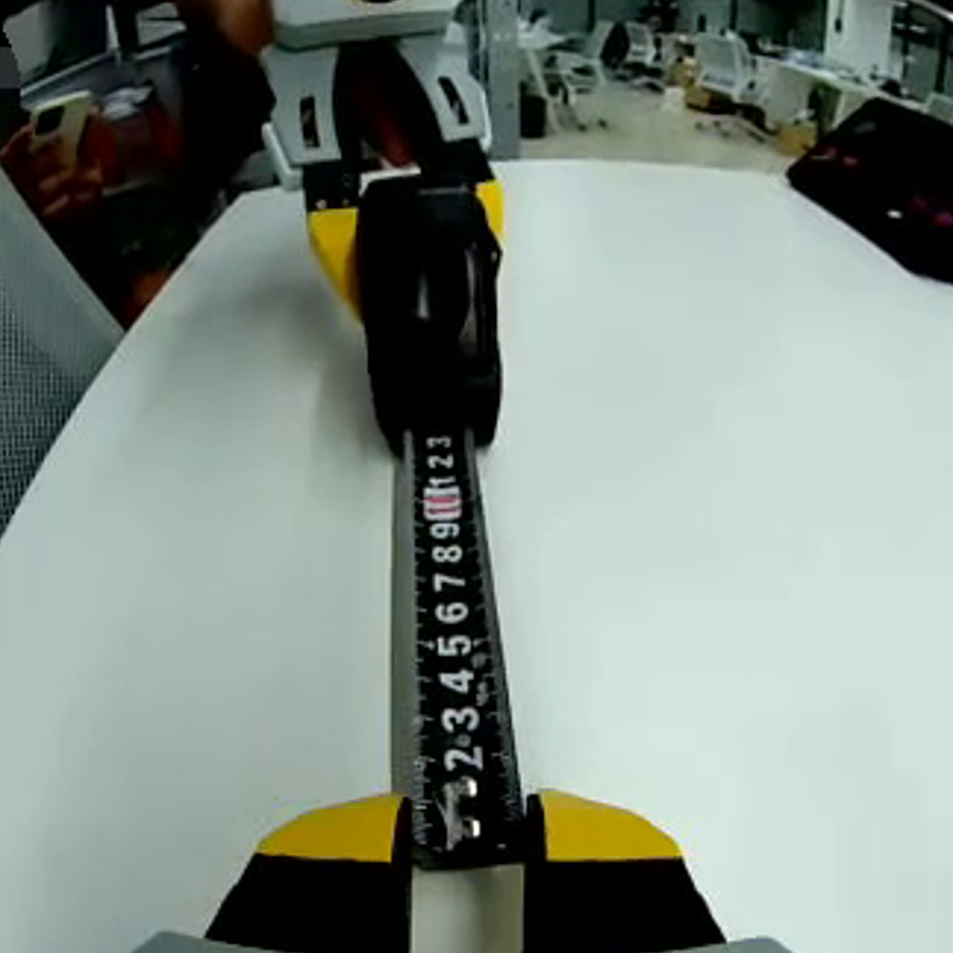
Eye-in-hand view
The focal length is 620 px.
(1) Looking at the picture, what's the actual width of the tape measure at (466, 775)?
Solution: 2.2 cm
